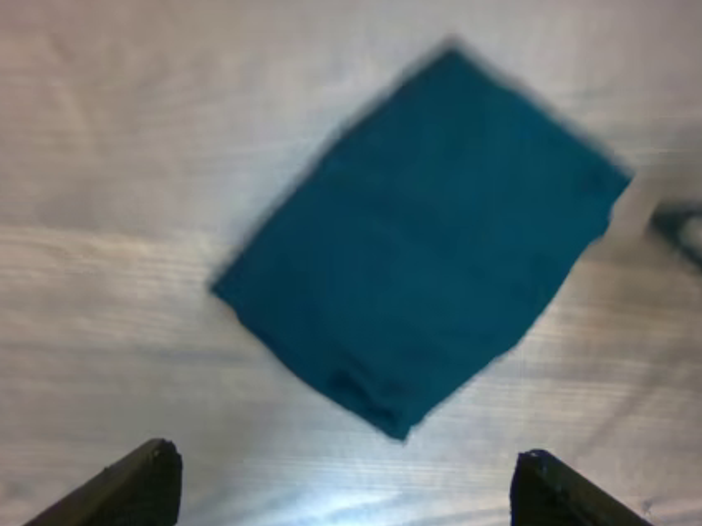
How far ahead of your fingertips is the navy cloth near column 391, row 280, counting only the way the gripper faces, in centimetres? Return JSON.
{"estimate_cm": 24.9}
I need to line up with the navy cloth near column 391, row 280. How far sideways, in centimetres? Return JSON. Use signs: + is right.
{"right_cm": 2.7}
